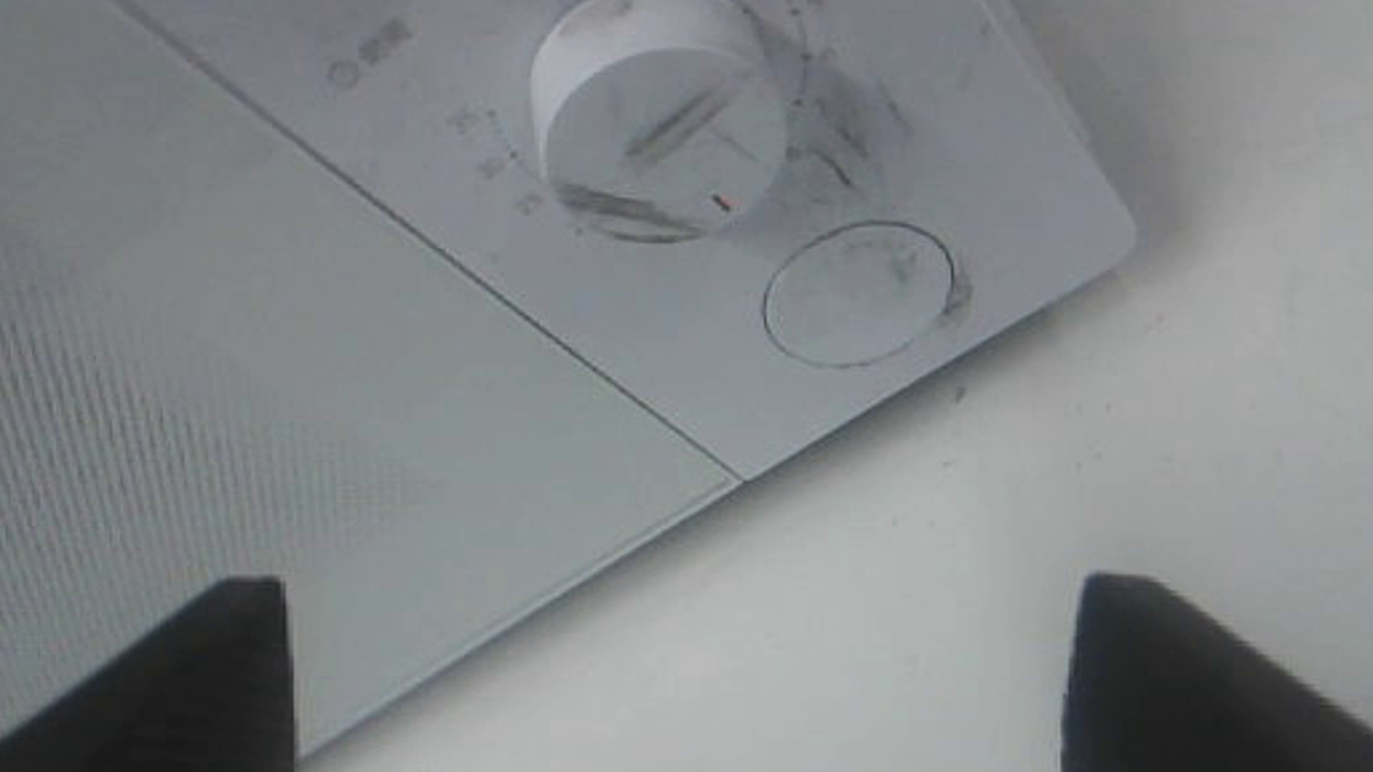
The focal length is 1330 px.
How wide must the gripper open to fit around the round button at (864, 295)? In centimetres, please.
3.5
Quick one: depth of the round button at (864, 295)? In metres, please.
0.242
